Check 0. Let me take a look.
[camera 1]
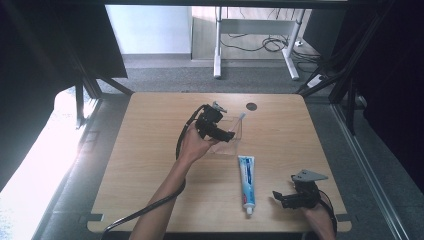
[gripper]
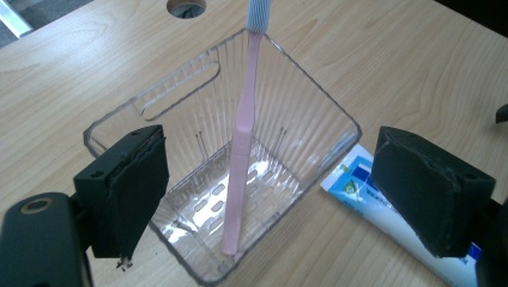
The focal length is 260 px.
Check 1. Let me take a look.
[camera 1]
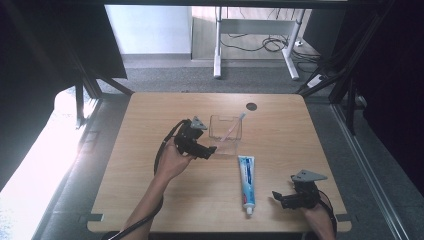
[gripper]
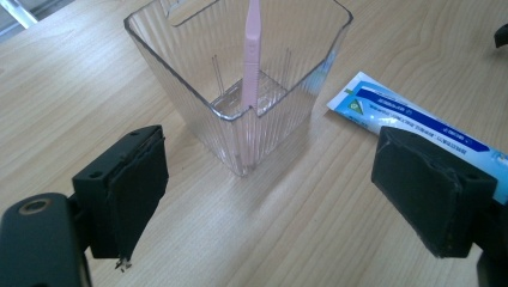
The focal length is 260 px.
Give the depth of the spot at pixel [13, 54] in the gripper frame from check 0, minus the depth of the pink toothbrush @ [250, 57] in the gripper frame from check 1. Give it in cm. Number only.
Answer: 8.0
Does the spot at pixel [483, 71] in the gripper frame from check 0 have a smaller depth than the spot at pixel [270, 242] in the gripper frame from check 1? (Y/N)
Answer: N
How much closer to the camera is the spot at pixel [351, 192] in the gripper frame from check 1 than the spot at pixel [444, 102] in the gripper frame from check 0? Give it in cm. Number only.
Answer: 6.6
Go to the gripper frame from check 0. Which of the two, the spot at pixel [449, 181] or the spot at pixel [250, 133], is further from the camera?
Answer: spot at pixel [250, 133]
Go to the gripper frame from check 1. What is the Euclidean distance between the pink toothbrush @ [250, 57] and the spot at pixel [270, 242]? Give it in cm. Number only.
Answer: 14.3
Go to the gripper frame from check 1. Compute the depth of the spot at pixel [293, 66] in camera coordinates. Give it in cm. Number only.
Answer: 23.2
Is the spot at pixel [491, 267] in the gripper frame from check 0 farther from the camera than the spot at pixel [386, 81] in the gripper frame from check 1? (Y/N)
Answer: N
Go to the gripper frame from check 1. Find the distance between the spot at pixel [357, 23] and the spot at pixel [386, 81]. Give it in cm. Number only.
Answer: 9.0
